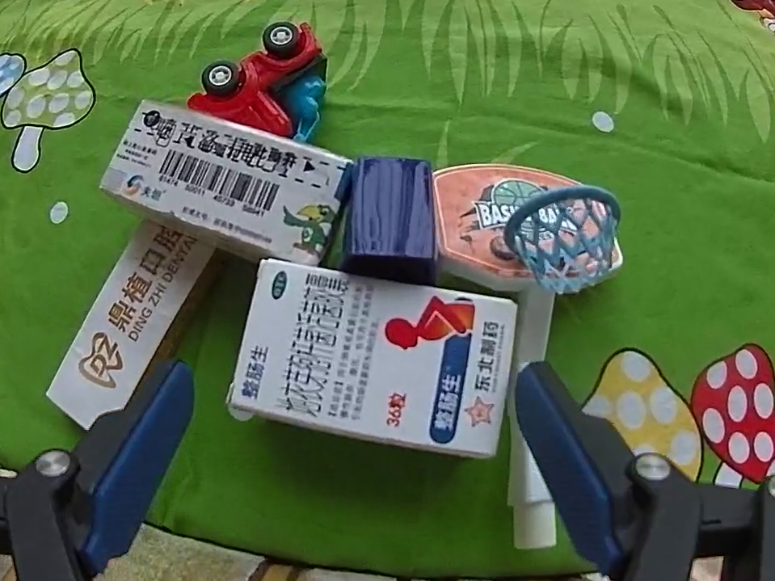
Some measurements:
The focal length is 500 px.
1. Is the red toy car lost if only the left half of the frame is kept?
No.
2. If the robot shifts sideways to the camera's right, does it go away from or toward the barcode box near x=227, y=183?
Away from.
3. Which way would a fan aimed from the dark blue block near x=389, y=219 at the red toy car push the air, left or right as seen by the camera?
Left.
